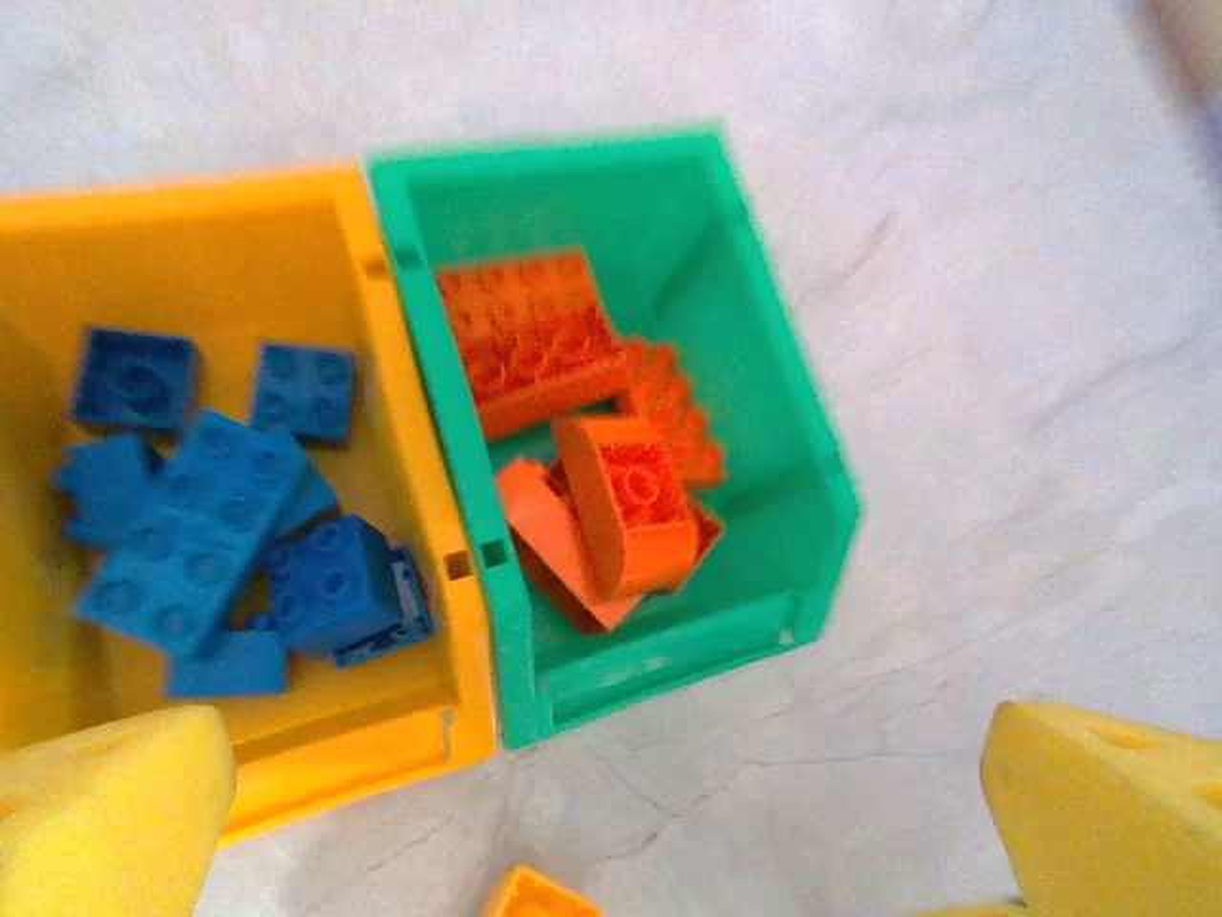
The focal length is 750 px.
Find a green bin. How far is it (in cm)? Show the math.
Location: (812, 449)
Opposite edges: (566, 142), (697, 681)
Span in pixels = √((697 - 566)² + (681 - 142)²) = 555 px
True span ≈ 18.2 cm
Depth = focal length × true span / span in pixels = 750 × 18.2 / 555 = 24.6 cm
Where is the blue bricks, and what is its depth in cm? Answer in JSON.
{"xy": [210, 516], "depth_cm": 20.6}
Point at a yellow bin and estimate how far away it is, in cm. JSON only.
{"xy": [191, 220], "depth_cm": 20.5}
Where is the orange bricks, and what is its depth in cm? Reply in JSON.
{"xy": [535, 344], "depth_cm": 27.1}
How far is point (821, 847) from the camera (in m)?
0.28
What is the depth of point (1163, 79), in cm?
45.4
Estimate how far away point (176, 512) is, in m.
0.20
